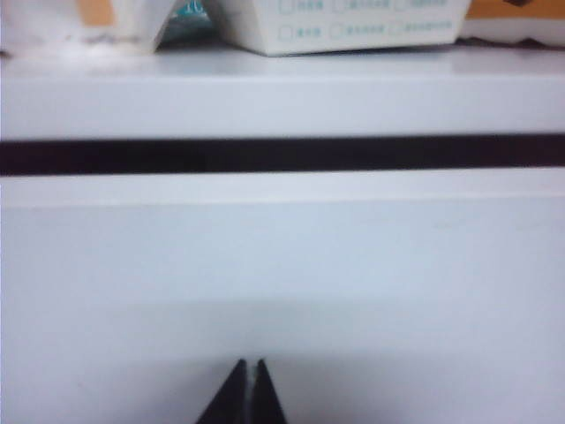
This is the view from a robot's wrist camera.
In camera coordinates, the spot at (x=407, y=359) has a depth of eleven centimetres.
The camera sees the spot at (x=41, y=29) at a depth of seventeen centimetres.
As the crow flies, the spot at (x=27, y=21) to the spot at (x=418, y=15) is eighteen centimetres.
The segment joining the spot at (x=197, y=359) and the spot at (x=41, y=29) has a length of sixteen centimetres.
Between the spot at (x=540, y=44) and the spot at (x=418, y=15), the nearer to the camera turns out to be the spot at (x=418, y=15).
The scene depth at the spot at (x=396, y=41) is twenty centimetres.
Looking through the camera, the spot at (x=197, y=359) is about ten centimetres away.
